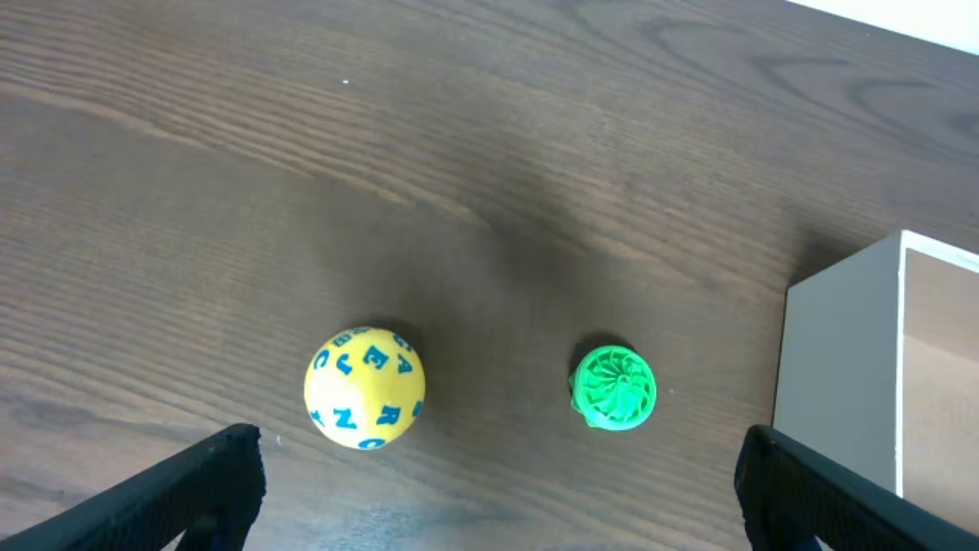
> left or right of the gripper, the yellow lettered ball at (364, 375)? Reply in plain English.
Measured against the claw, the yellow lettered ball at (364, 375) lies left.
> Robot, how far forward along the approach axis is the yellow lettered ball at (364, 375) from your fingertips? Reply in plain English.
Ignoring sideways offset, the yellow lettered ball at (364, 375) is ahead of the fingertips along the approach axis by 0.134 meters.
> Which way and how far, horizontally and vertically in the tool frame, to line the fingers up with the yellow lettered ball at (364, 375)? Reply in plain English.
The sideways and vertical offset from the gripper's axis to the yellow lettered ball at (364, 375) is 0.064 meters to the left and 0.084 meters down.
